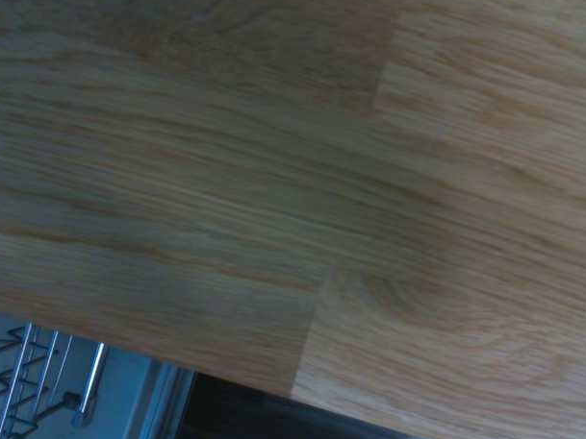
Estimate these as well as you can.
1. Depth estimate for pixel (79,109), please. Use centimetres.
20.8
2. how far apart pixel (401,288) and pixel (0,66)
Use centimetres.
16.2
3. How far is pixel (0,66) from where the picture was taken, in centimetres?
20.9
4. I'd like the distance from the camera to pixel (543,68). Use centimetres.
20.6
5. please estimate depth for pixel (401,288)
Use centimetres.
20.3
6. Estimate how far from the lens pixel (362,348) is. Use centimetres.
20.2
